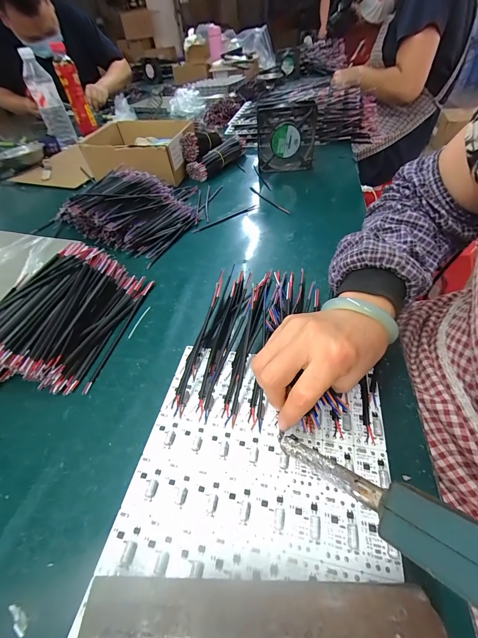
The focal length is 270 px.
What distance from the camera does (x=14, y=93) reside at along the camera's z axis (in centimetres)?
146.4

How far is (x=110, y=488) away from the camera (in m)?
0.23

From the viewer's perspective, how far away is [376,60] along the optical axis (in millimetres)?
948

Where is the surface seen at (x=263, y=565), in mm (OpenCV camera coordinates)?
(17, 168, 185)

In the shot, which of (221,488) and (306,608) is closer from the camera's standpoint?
(306,608)

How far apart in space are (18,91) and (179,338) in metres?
2.02

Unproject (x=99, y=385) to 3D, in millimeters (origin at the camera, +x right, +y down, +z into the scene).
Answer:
(-151, 72, 294)

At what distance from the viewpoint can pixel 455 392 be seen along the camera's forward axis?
277mm

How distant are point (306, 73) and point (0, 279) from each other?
175.4 cm

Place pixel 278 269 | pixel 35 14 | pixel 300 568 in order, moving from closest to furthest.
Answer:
pixel 300 568 < pixel 278 269 < pixel 35 14

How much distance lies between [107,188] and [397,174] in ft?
1.49

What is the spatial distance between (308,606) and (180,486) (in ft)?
0.37

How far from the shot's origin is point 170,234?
0.48 meters

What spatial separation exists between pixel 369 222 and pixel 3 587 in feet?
1.56

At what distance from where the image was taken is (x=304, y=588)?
163 mm

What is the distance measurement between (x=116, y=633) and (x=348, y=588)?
136 millimetres

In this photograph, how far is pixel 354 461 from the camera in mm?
222

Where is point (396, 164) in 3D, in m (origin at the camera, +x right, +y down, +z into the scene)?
(0.602, -0.589, 1.038)

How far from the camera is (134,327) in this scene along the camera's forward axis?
34.6 centimetres

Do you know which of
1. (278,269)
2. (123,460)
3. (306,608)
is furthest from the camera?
(278,269)

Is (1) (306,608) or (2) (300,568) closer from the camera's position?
(1) (306,608)

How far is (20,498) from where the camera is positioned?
0.23 m

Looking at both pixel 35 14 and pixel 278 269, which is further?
pixel 35 14
